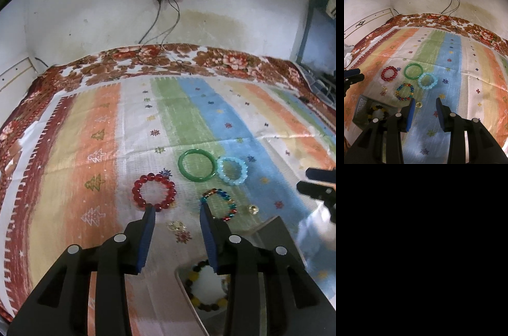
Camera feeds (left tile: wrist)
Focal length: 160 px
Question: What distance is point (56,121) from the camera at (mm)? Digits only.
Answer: 408

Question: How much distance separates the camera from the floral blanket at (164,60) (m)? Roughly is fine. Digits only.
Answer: 0.74

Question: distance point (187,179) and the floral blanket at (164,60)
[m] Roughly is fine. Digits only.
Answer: 0.77

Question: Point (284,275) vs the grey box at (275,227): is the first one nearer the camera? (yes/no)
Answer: Yes

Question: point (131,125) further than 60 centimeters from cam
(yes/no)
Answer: No

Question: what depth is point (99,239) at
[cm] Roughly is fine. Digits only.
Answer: 20

